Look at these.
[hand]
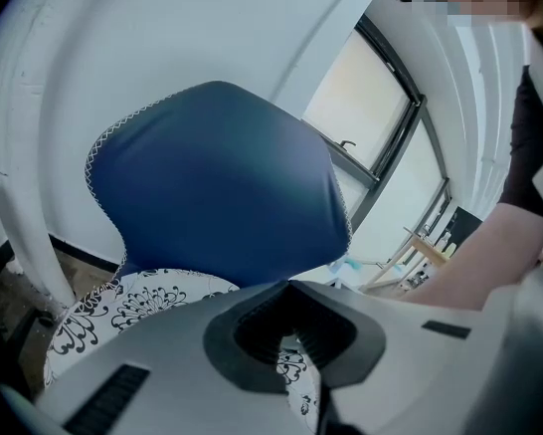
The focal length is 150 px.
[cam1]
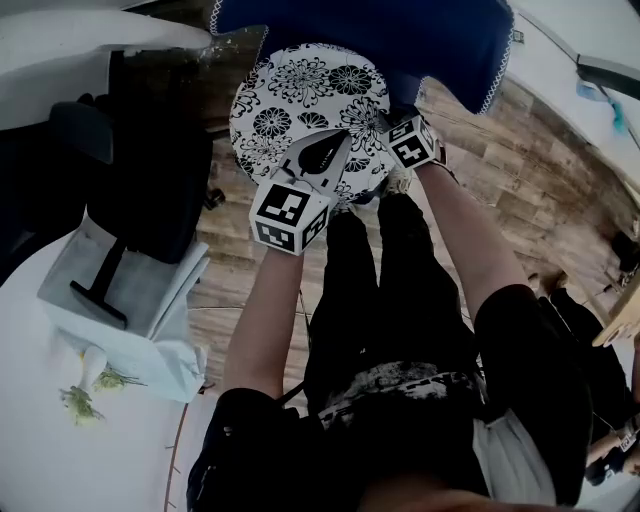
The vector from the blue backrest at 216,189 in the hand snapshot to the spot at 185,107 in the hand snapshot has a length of 5.6 inches.
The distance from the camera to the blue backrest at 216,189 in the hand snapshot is 9.2 inches.
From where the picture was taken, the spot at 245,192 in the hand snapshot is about 9.7 inches away.
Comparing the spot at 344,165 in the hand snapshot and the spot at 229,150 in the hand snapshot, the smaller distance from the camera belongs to the spot at 229,150 in the hand snapshot.
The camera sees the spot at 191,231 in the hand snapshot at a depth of 9.8 inches.
